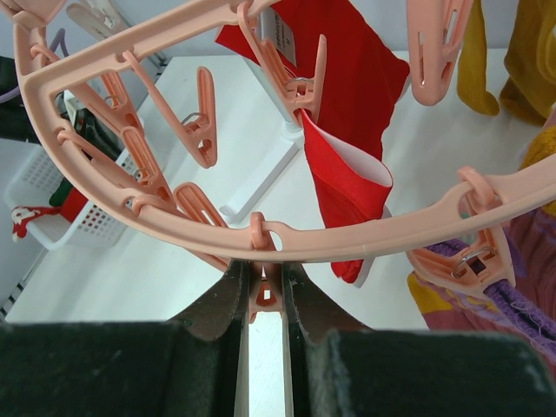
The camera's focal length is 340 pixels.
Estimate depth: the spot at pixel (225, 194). ~56.4 cm
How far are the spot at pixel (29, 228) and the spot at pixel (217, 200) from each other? ~33.3 cm
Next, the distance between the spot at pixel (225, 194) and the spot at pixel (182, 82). ~37.4 cm
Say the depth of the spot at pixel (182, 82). ~78.5 cm
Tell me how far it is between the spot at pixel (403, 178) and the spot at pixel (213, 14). ~35.2 cm
